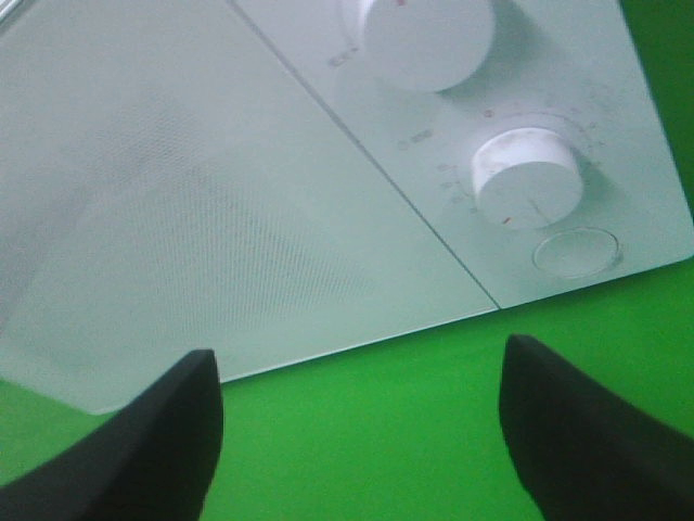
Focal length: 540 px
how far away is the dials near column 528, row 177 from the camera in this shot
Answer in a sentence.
The distance between the lens and the dials near column 528, row 177 is 188 mm.
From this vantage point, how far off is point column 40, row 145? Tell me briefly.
The depth of point column 40, row 145 is 219 mm.
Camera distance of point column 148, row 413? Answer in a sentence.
Seen from the camera, point column 148, row 413 lies at a depth of 96 mm.
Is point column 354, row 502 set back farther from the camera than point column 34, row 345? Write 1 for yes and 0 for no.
0
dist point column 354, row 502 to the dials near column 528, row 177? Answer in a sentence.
The Euclidean distance from point column 354, row 502 to the dials near column 528, row 177 measures 188 mm.
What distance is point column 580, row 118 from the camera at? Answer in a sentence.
From the viewpoint of this photo, point column 580, row 118 is 187 mm away.
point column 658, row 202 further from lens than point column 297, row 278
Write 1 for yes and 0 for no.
0
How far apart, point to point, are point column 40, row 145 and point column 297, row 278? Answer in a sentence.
The Euclidean distance from point column 40, row 145 to point column 297, row 278 measures 125 mm.
